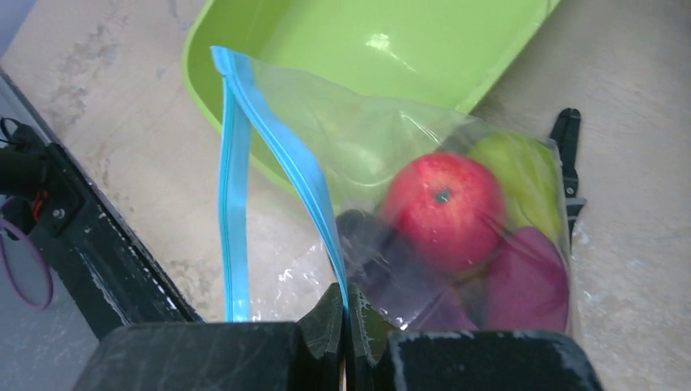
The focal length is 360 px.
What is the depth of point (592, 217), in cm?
28.8
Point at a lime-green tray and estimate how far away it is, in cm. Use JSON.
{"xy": [425, 52], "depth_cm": 35.3}
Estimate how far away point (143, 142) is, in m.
0.469
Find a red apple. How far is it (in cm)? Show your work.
Pixel: (442, 205)
Edge pixels: (407, 164), (491, 250)
Apparent span = sqrt((491 - 407)^2 + (250 - 164)^2) = 120 px
Real span: about 7.0 cm
Depth = focal length * real span / apparent span = 360 * 7.0 / 120 = 21.0 cm
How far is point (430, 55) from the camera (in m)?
0.350
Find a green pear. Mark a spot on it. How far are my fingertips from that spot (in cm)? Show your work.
Where the fingertips would meet: pixel (346, 287), depth: about 14.6 cm
Green pear: pixel (512, 154), depth: about 22.6 cm
Forward = object depth - fingertip depth = 22.6 - 14.6 = 8.0 cm
Right of the fingertips: about 10.5 cm
Down from the fingertips: about -6.5 cm
Distance = sqrt(forward^2 + right^2 + down^2) = sqrt(8.0^2 + 10.5^2 + (-6.5)^2) = 14.7 cm
